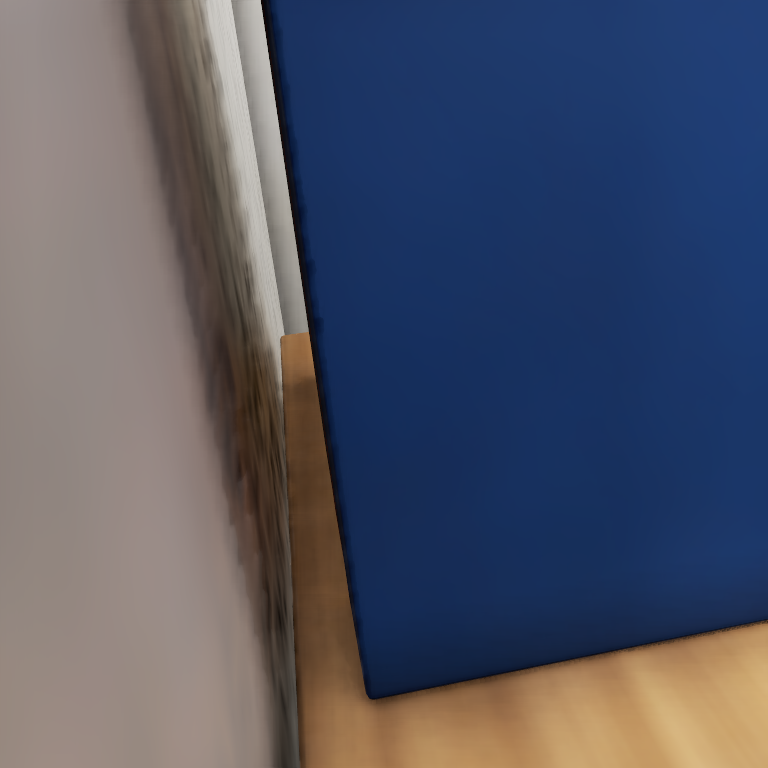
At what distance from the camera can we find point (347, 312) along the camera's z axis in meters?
0.223

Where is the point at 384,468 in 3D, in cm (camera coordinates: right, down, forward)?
(0.0, 3.0, 24.7)

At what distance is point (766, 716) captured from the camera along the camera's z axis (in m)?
0.268

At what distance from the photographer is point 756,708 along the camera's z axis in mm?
271

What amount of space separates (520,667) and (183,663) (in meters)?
0.186

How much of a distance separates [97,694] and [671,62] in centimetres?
21.8

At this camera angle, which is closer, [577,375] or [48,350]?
[48,350]

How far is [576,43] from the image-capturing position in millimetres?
202

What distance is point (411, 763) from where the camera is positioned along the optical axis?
10.38 inches

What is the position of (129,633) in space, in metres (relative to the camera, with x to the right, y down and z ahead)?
(-0.043, 0.042, 0.118)

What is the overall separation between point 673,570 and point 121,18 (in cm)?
27.8

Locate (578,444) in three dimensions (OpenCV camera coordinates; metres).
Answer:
(0.071, 0.022, 0.257)

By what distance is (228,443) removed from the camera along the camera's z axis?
0.279m

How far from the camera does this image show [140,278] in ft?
0.543

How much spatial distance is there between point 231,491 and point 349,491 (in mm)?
50

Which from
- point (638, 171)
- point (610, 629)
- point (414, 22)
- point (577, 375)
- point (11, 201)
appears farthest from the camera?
point (610, 629)

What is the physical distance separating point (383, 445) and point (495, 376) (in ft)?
0.149

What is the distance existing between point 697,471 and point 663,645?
8.7 centimetres

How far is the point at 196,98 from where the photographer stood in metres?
0.350

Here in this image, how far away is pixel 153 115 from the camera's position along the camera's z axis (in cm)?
21.7

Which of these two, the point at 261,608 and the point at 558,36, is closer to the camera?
the point at 558,36

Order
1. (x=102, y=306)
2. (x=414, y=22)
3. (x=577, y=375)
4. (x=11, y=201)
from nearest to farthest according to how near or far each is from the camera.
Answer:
(x=11, y=201) → (x=102, y=306) → (x=414, y=22) → (x=577, y=375)

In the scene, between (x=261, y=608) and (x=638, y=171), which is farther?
(x=261, y=608)
